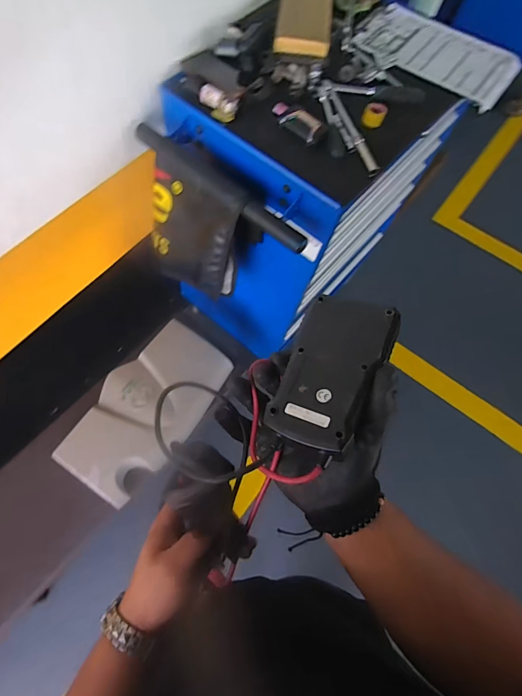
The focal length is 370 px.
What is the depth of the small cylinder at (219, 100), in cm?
74.1
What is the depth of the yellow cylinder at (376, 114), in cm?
75.4
